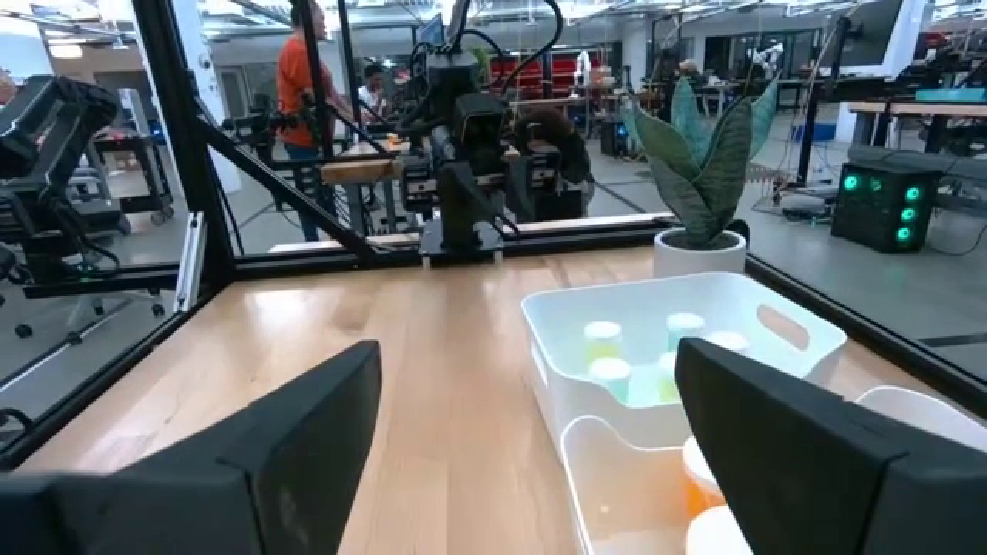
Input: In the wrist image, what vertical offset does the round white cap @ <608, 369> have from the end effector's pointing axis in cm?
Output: down 11.7cm
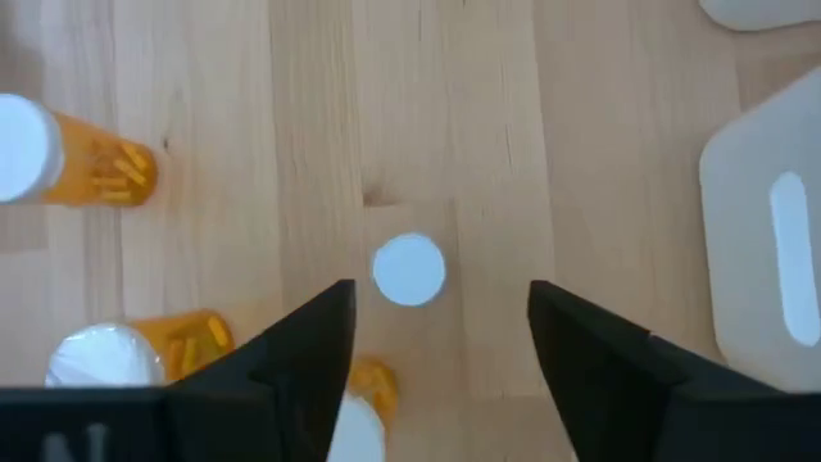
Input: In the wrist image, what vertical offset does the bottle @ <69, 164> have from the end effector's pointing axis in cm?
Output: up 2.0cm
